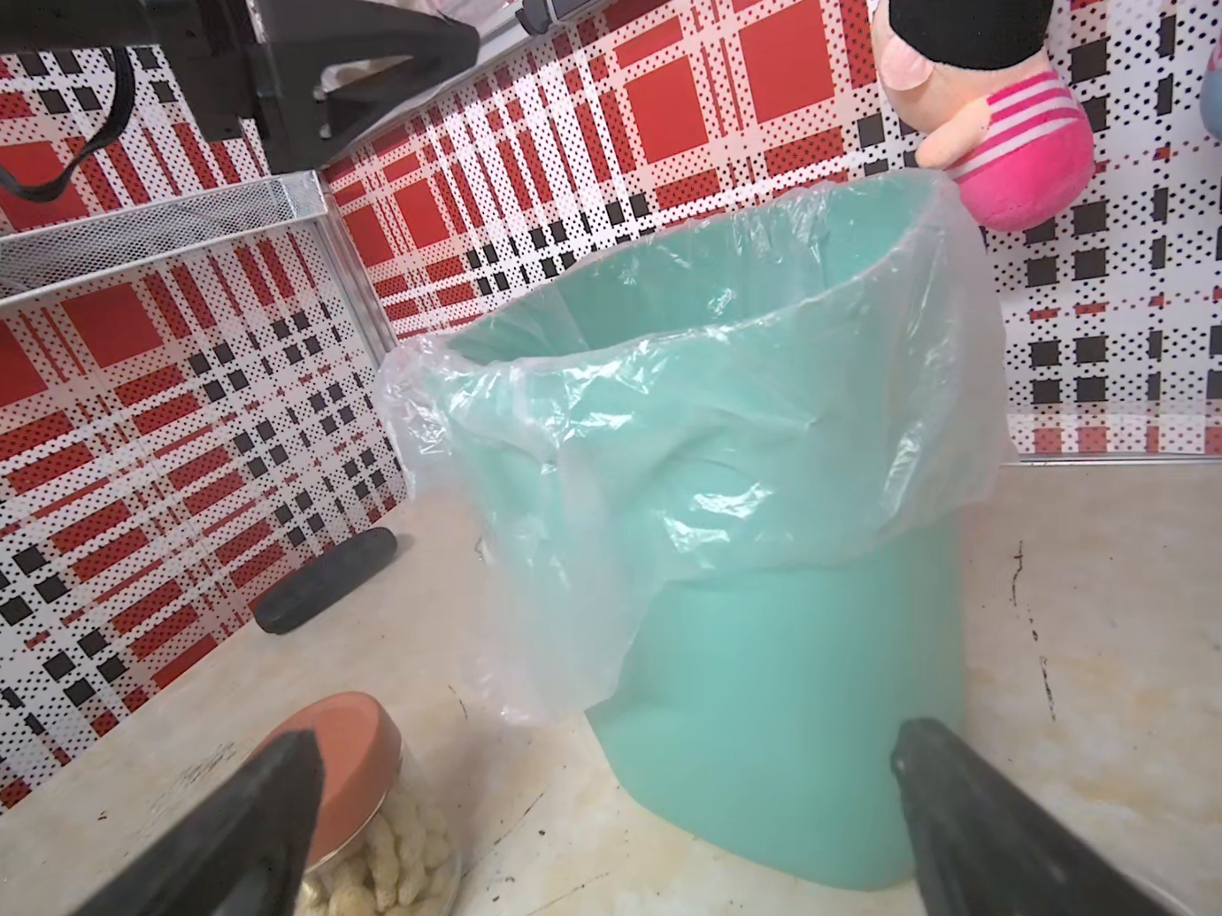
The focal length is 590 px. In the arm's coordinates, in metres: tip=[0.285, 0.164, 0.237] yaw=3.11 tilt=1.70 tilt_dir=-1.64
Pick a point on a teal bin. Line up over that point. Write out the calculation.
Teal bin: at (717, 434)
Going straight down, the gripper lands: below the picture
Gap right in the picture ~ 0.039 m
Gap up in the picture ~ 0.098 m
Picture right, in the arm's axes = (cos(yaw), sin(yaw)) = (cos(3.11), sin(3.11)) = (-1.000, 0.032)
Picture up, in the arm's axes = (-sin(yaw), cos(yaw)) = (-0.032, -1.000)
Move = gap right * picture right + gap up * picture up = 0.039 * (-1.000, 0.032) + 0.098 * (-0.032, -1.000) = (-0.042, -0.097) m
Goal = tip + move = (0.285, 0.164) + (-0.042, -0.097) = (0.243, 0.067) m
Distance to move = sqrt((-0.042)**2 + (-0.097)**2) = 0.106 m
Already lined up (within 0.02 m)? 0.106 >= 0.02, so no
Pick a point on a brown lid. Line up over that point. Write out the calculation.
Brown lid: at (351, 725)
Going straight down, the gripper lands: below the picture
Gap right in the picture ~ -0.168 m
Gap up in the picture ~ 0.168 m
Picture right, in the arm's axes = (cos(yaw), sin(yaw)) = (cos(3.11), sin(3.11)) = (-1.000, 0.032)
Picture up, in the arm's axes = (-sin(yaw), cos(yaw)) = (-0.032, -1.000)
Move = gap right * picture right + gap up * picture up = -0.168 * (-1.000, 0.032) + 0.168 * (-0.032, -1.000) = (0.163, -0.173) m
Goal = tip + move = (0.285, 0.164) + (0.163, -0.173) = (0.448, -0.009) m
Distance to move = sqrt(0.163**2 + (-0.173)**2) = 0.238 m
Already lined up (within 0.02 m)? 0.238 >= 0.02, so no
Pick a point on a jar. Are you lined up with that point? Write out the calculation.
Jar: at (380, 880)
Going straight down, the gripper lands: below the picture
Gap right in the picture ~ -0.166 m
Gap up in the picture ~ 0.135 m
Picture right, in the arm's axes = (cos(yaw), sin(yaw)) = (cos(3.11), sin(3.11)) = (-1.000, 0.032)
Picture up, in the arm's axes = (-sin(yaw), cos(yaw)) = (-0.032, -1.000)
Move = gap right * picture right + gap up * picture up = -0.166 * (-1.000, 0.032) + 0.135 * (-0.032, -1.000) = (0.162, -0.140) m
Goal = tip + move = (0.285, 0.164) + (0.162, -0.140) = (0.447, 0.024) m
Distance to move = sqrt(0.162**2 + (-0.140)**2) = 0.214 m
Lined up (within 0.02 m)? 0.214 >= 0.02, so no
